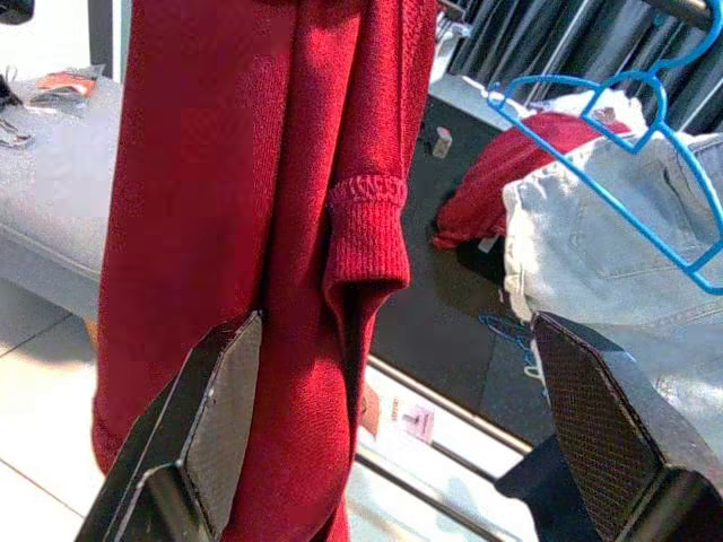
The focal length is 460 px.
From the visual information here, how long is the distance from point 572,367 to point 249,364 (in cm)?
6.5

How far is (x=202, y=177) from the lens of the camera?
102 mm

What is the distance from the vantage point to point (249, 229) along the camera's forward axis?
10.3 cm

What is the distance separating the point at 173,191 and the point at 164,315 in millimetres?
31

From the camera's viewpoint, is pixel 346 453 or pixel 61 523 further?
pixel 61 523

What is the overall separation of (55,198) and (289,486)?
783 millimetres

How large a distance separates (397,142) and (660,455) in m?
0.077

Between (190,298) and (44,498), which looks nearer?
(190,298)

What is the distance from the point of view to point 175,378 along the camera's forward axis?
0.078 metres

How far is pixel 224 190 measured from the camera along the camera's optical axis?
10.1cm

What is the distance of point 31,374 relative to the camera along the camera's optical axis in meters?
0.835

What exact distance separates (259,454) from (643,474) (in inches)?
3.04

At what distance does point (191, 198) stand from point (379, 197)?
0.043 meters

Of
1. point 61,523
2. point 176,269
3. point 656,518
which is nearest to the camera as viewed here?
point 656,518

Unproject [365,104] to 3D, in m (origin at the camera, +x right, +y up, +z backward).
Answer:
(0.001, 0.036, -0.102)

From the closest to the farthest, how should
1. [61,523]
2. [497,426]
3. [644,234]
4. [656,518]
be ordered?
[656,518]
[644,234]
[61,523]
[497,426]

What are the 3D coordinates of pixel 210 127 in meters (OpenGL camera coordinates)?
(-0.033, 0.030, -0.100)

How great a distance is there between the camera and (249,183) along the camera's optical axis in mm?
101

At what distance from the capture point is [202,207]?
4.07 inches

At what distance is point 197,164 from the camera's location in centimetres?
10.2

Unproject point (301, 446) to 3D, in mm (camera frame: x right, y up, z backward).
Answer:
(-15, -44, -108)

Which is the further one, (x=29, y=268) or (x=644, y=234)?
(x=29, y=268)

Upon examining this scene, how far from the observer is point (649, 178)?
0.433 meters
